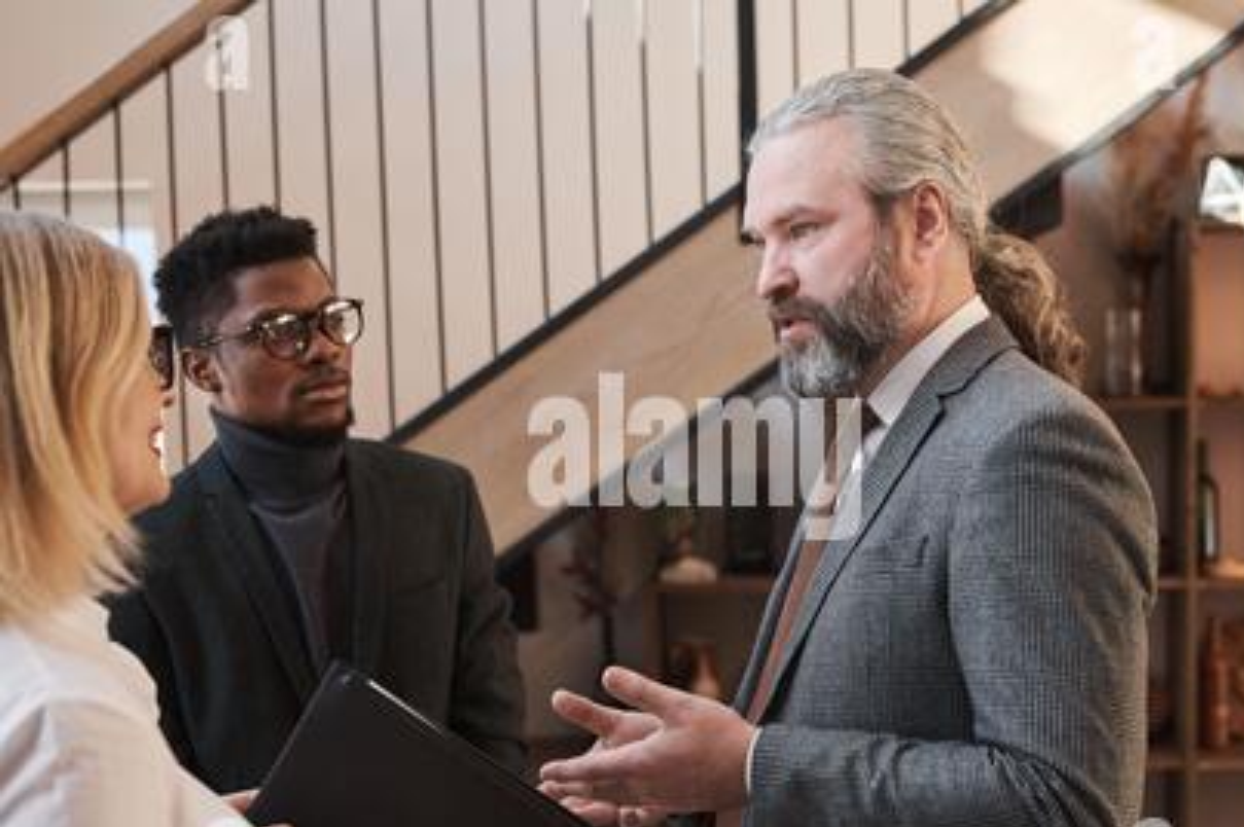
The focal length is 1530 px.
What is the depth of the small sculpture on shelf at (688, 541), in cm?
337.1
